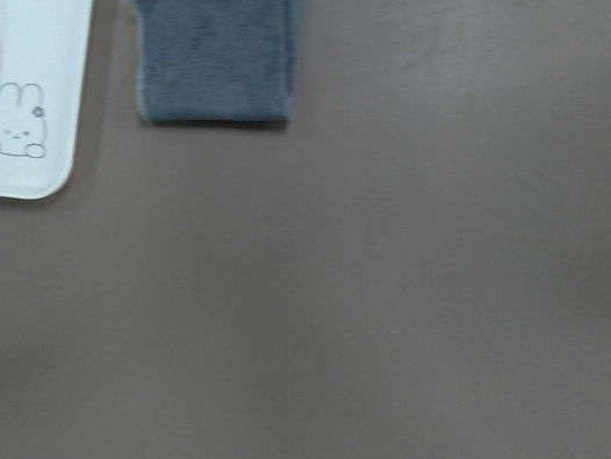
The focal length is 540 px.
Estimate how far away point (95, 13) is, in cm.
46.3
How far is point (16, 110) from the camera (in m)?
0.463
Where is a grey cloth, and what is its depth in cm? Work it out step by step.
Pixel: (218, 31)
Edges: (140, 44), (298, 42)
Span in the image = sqrt((298 - 140)^2 + (44 - 42)^2) = 158 px
True span ≈ 13.2 cm
Distance = focal length * true span / span in the image = 540 * 13.2 / 158 = 45.1 cm
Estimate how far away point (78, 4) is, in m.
0.464
